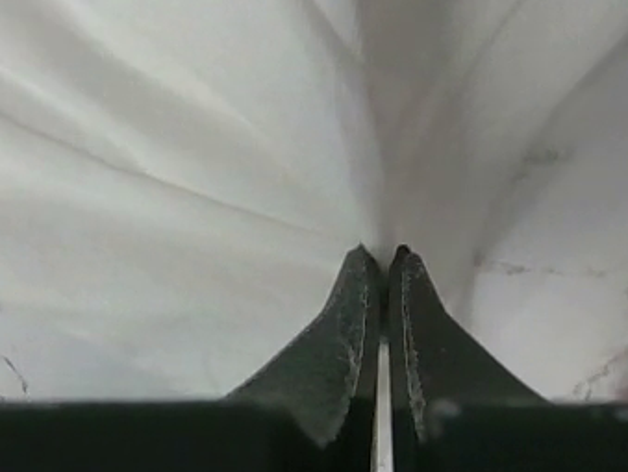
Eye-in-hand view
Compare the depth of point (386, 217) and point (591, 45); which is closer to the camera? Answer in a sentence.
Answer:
Of point (386, 217) and point (591, 45), the one in front from the camera's view is point (591, 45).
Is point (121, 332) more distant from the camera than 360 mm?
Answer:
No.
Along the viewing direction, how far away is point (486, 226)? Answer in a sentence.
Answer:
The camera's distance to point (486, 226) comes out to 170 mm.
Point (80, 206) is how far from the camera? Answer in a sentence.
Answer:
Judging by eye, point (80, 206) is 203 mm from the camera.
